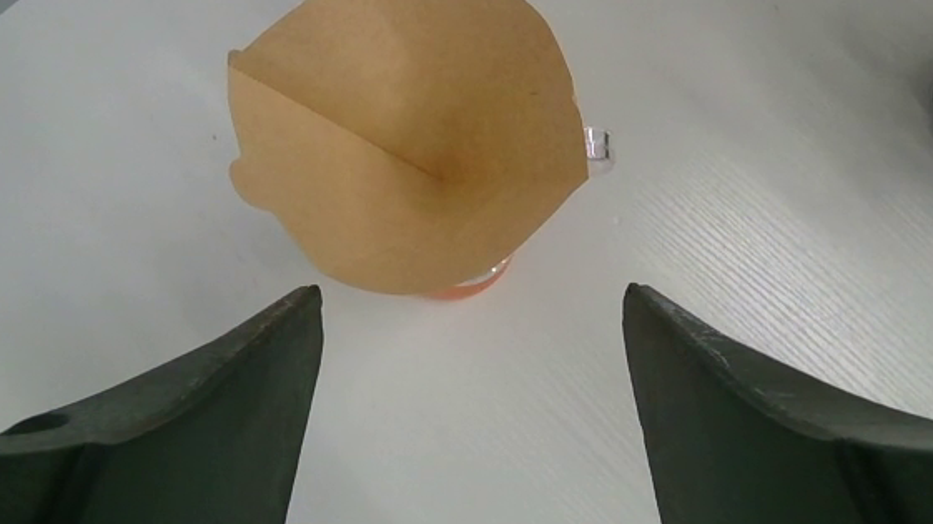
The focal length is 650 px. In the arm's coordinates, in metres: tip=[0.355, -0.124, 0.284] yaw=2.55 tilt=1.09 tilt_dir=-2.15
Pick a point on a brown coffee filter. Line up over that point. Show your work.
Brown coffee filter: pixel (404, 112)
Going straight down, the gripper lands at: (495, 338)
Gap right in the image: about -0.030 m
Gap up in the image: about 0.081 m
Image right, in the arm's axes = (cos(yaw), sin(yaw)) = (cos(2.55), sin(2.55)) = (-0.830, 0.558)
Image up, in the arm's axes = (-sin(yaw), cos(yaw)) = (-0.558, -0.830)
Move = gap right * image right + gap up * image up = -0.030 * (-0.830, 0.558) + 0.081 * (-0.558, -0.830) = (-0.020, -0.084) m
Goal = tip + move = (0.355, -0.124) + (-0.020, -0.084) = (0.335, -0.208) m
Length of the move = sqrt((-0.020)^2 + (-0.084)^2) = 0.086 m
Lined up before moving (within 0.02 m)? 0.086 >= 0.02, so no
